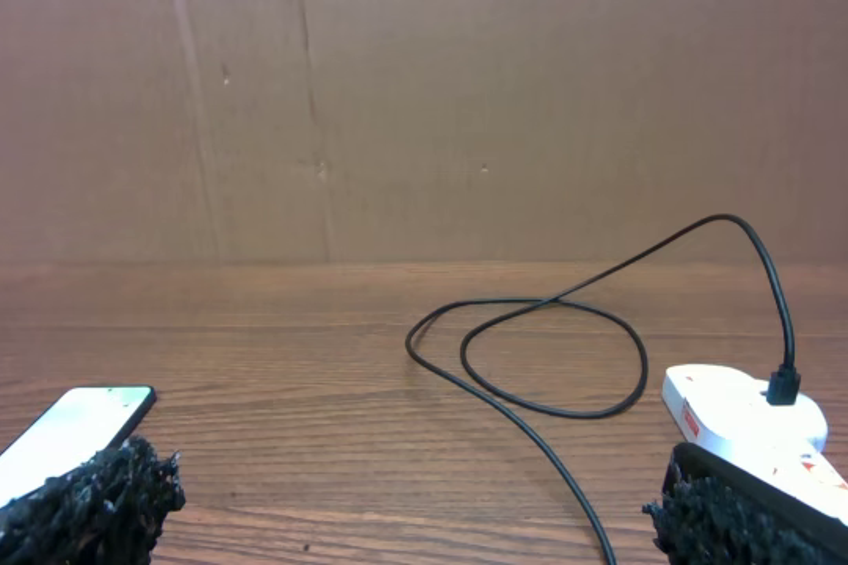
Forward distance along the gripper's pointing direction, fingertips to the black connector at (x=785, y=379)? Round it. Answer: 0.17 m.
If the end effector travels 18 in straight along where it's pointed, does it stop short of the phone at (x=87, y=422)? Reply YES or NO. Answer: NO
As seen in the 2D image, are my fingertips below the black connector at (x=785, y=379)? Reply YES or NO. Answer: YES.
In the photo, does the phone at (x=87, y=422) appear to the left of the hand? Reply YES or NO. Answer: YES
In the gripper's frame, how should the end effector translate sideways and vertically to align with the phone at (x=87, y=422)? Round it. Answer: The gripper should go 0.25 m left and 0.18 m down.
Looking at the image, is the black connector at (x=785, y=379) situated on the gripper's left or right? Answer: I'd say right.
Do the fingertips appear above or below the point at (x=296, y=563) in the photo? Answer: In the photo, the fingertips are above the point at (x=296, y=563).
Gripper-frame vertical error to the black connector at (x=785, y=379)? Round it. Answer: Move 0.10 m down.
